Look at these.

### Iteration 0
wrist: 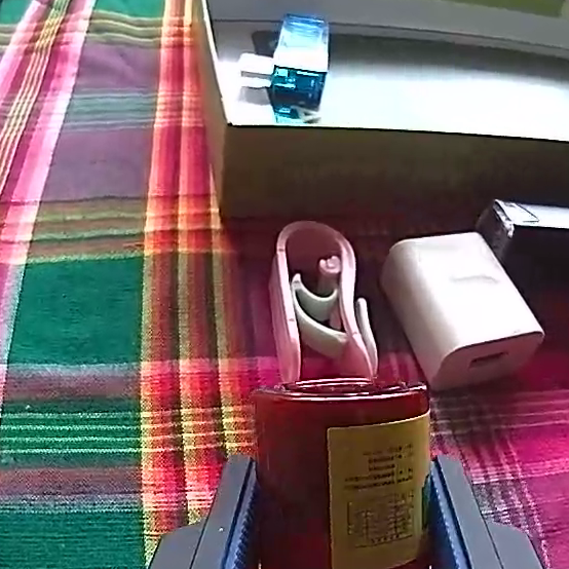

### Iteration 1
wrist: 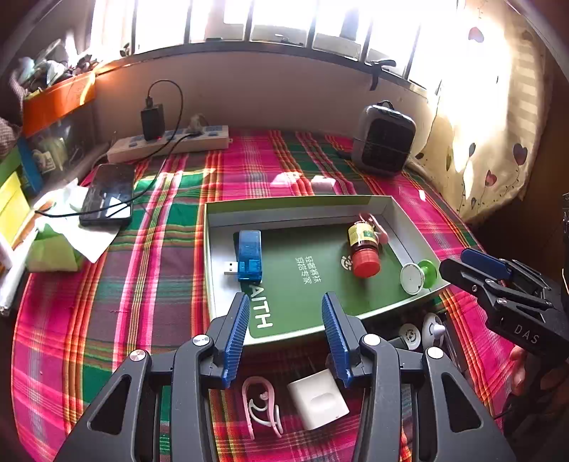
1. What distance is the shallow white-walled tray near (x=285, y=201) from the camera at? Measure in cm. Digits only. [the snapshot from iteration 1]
23
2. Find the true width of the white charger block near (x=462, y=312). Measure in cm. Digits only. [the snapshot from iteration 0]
3
